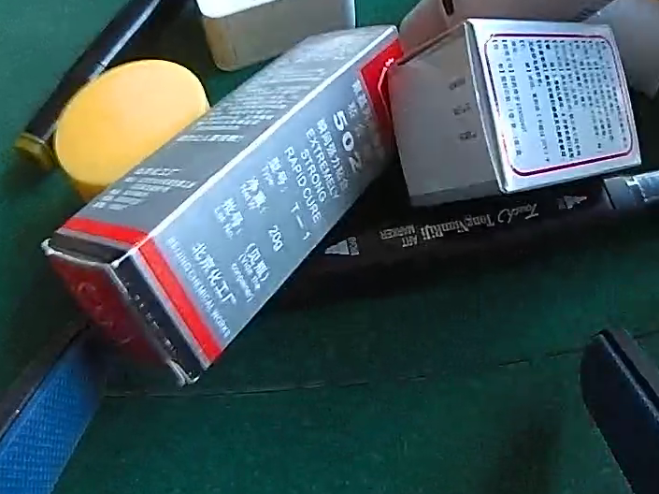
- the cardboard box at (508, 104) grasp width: 33 mm
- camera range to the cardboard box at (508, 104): 104 mm
